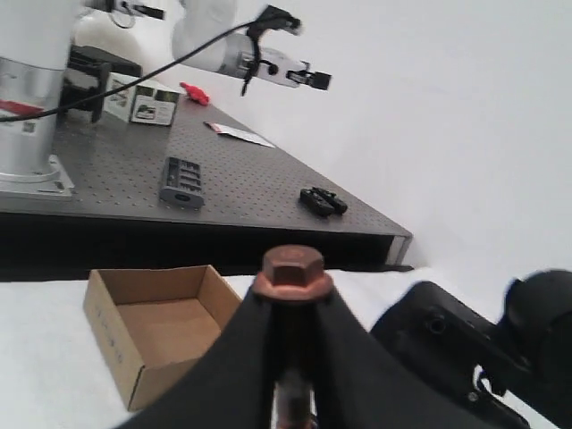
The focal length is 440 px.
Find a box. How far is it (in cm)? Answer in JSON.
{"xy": [153, 332], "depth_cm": 48.9}
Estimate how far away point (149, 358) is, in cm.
45.0
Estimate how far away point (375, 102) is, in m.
1.123
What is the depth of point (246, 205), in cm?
81.5
